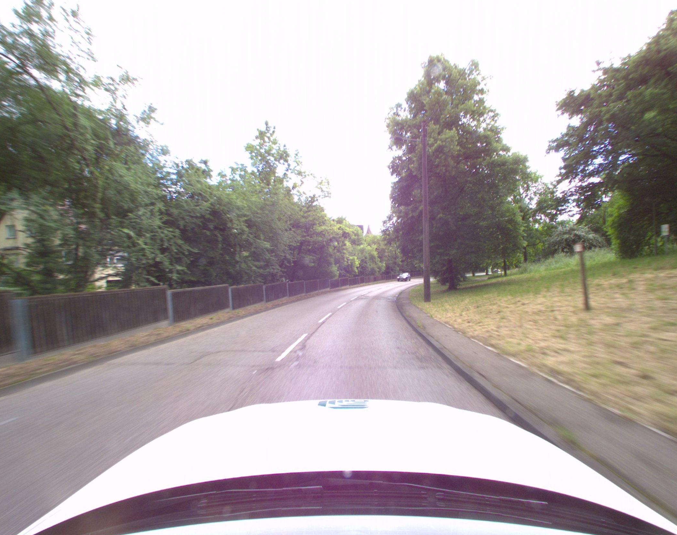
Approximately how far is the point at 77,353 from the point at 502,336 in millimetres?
8680

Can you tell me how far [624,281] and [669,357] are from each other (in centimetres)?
751

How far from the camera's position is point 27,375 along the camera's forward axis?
15.5ft

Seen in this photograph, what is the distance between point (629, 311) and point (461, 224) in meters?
16.0

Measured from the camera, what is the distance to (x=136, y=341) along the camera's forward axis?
7.17 m

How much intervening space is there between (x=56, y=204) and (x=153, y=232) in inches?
161

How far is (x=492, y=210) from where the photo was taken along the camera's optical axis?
21.3m

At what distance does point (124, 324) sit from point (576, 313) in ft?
35.9

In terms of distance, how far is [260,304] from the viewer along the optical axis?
16337mm

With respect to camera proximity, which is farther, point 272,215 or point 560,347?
point 272,215

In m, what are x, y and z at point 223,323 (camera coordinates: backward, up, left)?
(-11.17, -1.99, 4.14)

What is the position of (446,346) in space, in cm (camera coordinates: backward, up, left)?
(-668, -169, -233)

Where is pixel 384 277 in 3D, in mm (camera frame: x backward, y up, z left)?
(-58422, -1912, -8623)

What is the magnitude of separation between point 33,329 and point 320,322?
7691 millimetres

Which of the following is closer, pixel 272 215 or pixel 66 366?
pixel 66 366

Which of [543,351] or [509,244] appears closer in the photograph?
[543,351]

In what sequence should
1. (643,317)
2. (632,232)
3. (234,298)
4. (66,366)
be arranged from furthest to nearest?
1. (632,232)
2. (234,298)
3. (643,317)
4. (66,366)

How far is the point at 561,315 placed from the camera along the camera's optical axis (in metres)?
7.82

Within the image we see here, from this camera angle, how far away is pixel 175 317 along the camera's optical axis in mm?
9305

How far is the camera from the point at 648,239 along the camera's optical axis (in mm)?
23818

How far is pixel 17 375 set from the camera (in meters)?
4.66

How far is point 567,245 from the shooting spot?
134ft

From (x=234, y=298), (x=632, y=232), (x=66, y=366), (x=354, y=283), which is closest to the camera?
(x=66, y=366)
